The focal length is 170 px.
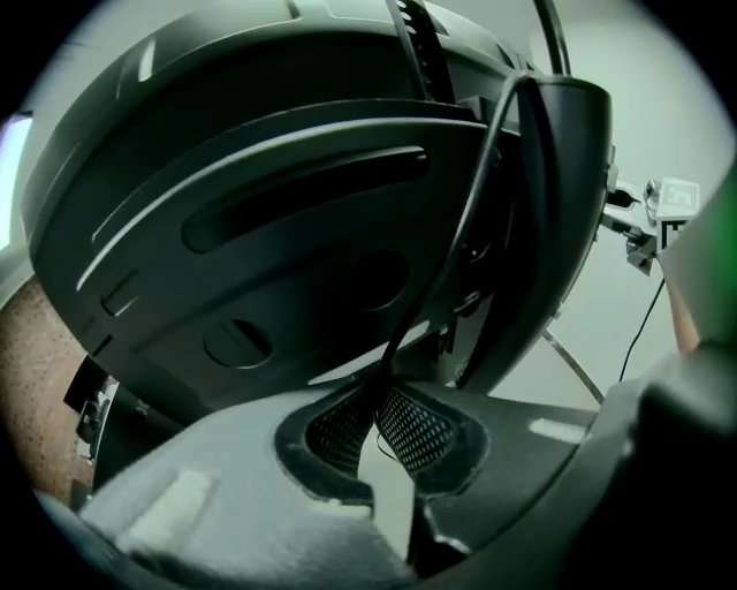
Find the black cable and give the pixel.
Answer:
(461, 242)

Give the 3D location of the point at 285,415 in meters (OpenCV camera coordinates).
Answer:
(-0.036, 0.051, 0.059)

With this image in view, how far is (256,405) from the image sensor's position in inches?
2.40

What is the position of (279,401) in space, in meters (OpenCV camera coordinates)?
(-0.042, 0.051, 0.067)

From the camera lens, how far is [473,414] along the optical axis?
0.053 metres

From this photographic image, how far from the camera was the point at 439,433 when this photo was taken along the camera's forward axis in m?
0.059

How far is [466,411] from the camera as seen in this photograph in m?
0.055

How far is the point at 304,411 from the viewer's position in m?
0.063

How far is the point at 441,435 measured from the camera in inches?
2.27

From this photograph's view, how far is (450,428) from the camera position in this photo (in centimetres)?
5.4

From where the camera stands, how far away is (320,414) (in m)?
0.063
